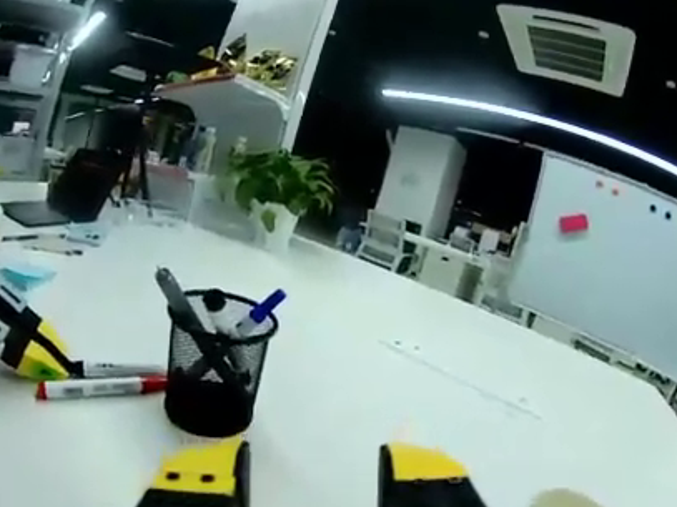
Work out how far the point at x=52, y=95 is from the camera's viewpoint. Reply in plain English.

The distance between the lens and the point at x=52, y=95 is 139 cm.

Please report the distance between the lens and the point at x=250, y=25. Reply in plain English.

Relative to the camera, the point at x=250, y=25 sits at a depth of 147 cm.

From the camera, how far is the point at x=37, y=361? Reply in plain English.

The point at x=37, y=361 has a depth from the camera of 20 cm.

Identify whichever of the point at x=431, y=371 and the point at x=283, y=29 lies farther from the camera. Reply in plain English.

Of the point at x=431, y=371 and the point at x=283, y=29, the camera is farther from the point at x=283, y=29.

Which one is farther, camera-wise: the point at x=335, y=343 or the point at x=418, y=132? Reply in plain English.

From the camera's viewpoint, the farther of the point at x=335, y=343 and the point at x=418, y=132 is the point at x=418, y=132.

Give me the direct distance from the point at x=283, y=29 to the point at x=52, y=95. Reply in plain English.

The point at x=283, y=29 and the point at x=52, y=95 are 142 cm apart.

